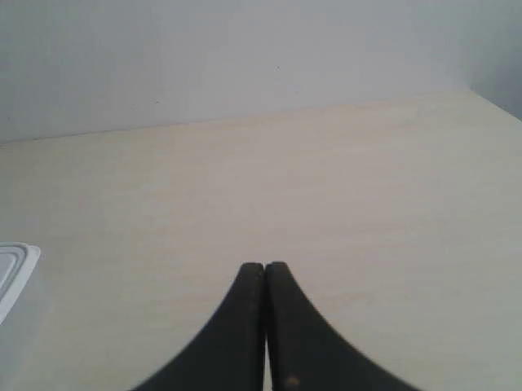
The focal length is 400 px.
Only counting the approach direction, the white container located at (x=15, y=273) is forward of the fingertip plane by 18 cm.
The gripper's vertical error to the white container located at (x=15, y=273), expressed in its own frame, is 11 cm down.
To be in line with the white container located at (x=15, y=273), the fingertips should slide 19 cm left.
